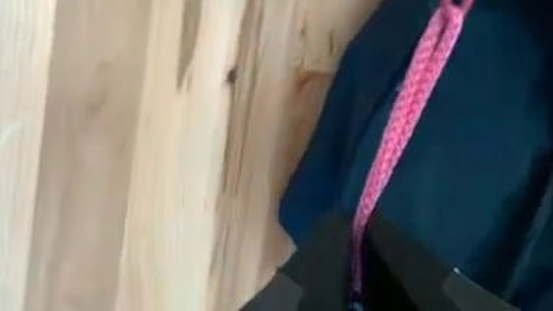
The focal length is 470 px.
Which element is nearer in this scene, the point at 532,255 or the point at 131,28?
the point at 131,28

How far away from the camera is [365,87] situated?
0.895ft

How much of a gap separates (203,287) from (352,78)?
155mm

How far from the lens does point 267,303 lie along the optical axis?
6.5 cm

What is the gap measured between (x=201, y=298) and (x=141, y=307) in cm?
3.6

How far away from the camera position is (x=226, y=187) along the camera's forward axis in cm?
28.4

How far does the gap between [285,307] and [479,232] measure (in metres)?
0.376

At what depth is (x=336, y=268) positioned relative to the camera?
0.075 meters

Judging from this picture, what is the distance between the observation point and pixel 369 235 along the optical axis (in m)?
0.090

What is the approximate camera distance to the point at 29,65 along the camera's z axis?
225 millimetres

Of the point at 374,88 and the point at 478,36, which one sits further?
the point at 478,36

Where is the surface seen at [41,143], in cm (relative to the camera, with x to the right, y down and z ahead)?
(-11.2, -0.6, 23.4)

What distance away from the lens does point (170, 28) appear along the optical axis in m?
0.252

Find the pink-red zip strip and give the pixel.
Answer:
(417,83)

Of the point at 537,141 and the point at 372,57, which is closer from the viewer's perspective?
the point at 372,57

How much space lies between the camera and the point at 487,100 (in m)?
0.372

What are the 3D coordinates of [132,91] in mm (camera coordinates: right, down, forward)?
(-74, -33, 249)

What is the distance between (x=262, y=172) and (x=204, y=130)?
0.046m
